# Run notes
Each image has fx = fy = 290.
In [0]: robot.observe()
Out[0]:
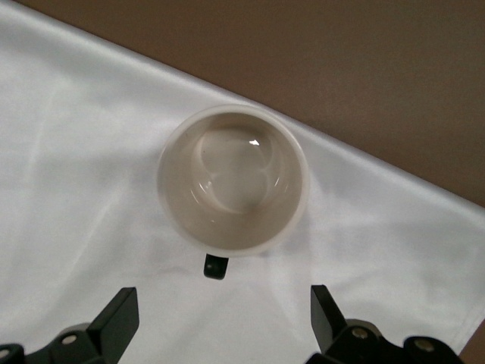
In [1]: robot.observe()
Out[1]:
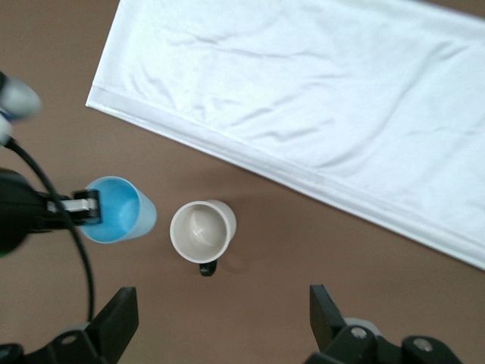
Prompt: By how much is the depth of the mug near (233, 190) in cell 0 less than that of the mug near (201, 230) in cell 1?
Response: 229 mm

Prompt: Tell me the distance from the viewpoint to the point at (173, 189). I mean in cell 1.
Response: approx. 533 mm

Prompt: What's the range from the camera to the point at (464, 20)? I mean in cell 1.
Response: approx. 463 mm

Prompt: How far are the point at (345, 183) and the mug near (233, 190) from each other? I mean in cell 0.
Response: approx. 99 mm

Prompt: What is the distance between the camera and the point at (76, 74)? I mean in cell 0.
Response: approx. 253 mm

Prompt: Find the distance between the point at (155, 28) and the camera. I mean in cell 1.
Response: approx. 529 mm

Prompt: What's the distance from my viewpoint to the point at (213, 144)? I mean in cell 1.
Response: approx. 520 mm

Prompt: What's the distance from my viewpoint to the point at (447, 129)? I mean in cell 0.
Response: approx. 254 mm

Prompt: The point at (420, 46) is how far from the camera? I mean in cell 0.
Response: approx. 245 mm

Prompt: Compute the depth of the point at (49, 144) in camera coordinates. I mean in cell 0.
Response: approx. 263 mm

